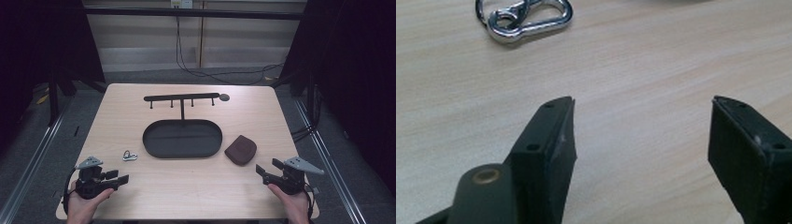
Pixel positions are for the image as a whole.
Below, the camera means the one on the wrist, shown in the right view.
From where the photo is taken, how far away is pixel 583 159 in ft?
0.479

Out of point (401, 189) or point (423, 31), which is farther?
point (423, 31)

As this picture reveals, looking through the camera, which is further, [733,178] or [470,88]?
[470,88]

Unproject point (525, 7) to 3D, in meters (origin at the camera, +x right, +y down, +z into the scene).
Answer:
(-0.036, -0.056, 0.165)

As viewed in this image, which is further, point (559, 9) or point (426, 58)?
point (559, 9)

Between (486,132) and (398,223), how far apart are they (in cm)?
4.6

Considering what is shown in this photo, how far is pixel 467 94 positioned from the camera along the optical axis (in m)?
0.146

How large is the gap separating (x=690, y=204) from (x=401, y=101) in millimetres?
140

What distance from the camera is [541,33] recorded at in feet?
0.558

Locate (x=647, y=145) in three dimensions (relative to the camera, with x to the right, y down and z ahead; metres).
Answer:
(0.028, 0.017, 0.157)

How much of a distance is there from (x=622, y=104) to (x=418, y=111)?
95 millimetres

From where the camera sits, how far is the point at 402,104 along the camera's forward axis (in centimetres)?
13.8

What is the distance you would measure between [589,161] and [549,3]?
9.4cm

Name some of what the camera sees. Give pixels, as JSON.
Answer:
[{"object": "key ring", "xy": [524, 10]}]

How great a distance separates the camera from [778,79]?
19.9 centimetres

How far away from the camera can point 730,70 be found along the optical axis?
0.631 feet

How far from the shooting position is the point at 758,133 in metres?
0.074

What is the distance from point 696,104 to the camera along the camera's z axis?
6.88 inches
